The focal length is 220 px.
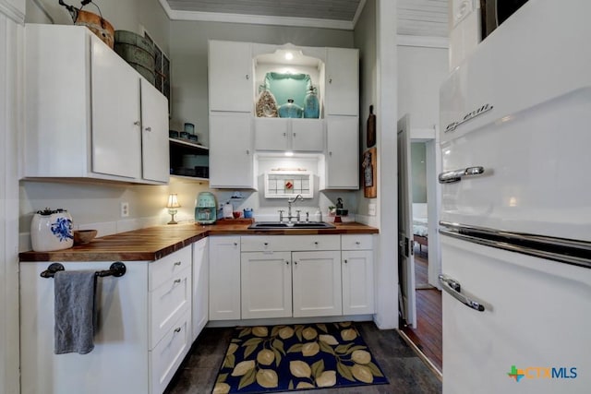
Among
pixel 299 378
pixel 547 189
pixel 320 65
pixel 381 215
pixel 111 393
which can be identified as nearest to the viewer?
pixel 547 189

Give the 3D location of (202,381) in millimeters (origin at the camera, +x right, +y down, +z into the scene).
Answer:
(-618, 1231, 1455)

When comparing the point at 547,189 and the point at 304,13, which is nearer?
the point at 547,189

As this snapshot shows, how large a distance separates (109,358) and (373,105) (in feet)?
8.79

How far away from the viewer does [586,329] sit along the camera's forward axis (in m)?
0.43

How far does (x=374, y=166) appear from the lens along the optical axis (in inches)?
83.4

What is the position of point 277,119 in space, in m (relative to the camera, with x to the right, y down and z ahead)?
(-0.19, -0.82, 2.31)

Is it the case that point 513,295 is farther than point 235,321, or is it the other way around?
point 235,321

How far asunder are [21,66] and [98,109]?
36 centimetres

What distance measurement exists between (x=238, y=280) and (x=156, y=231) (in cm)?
85

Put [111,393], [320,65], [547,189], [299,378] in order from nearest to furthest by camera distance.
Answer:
1. [547,189]
2. [111,393]
3. [299,378]
4. [320,65]

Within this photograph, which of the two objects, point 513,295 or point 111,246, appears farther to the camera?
point 111,246

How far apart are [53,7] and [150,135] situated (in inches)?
32.2

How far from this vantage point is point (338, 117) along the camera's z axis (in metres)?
2.35

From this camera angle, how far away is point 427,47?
2703 mm

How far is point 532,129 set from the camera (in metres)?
0.51

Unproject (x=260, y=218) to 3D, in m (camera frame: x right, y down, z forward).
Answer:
(-0.42, 0.26, 2.62)

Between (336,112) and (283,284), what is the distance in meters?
1.83

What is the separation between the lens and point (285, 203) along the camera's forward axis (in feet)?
8.71

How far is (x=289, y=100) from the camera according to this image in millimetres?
2404

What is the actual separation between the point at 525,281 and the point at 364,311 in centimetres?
173

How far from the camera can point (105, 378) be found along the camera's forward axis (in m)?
1.14

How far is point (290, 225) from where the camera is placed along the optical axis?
92.4 inches
